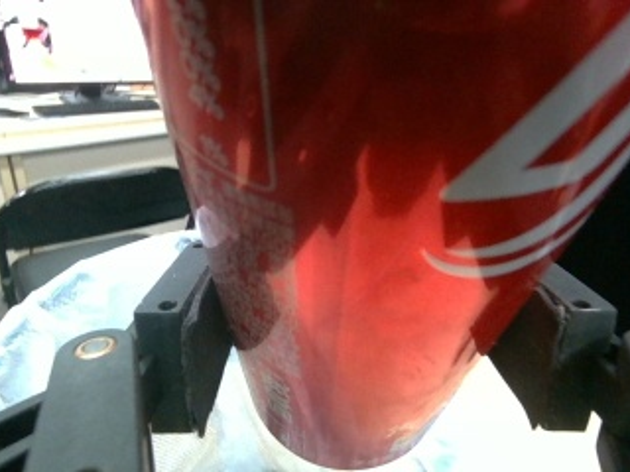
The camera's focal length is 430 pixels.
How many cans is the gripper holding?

Just one

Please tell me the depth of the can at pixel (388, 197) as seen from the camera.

0.045 m from the camera.

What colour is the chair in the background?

The chair is black.

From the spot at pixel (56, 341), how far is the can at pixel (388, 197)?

Straight line: 0.237 m.

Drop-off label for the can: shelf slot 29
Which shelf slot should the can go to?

The can should go to shelf slot 29.

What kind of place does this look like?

An indoor room with a desk and chair

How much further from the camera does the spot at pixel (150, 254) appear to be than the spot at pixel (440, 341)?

by 0.223 m

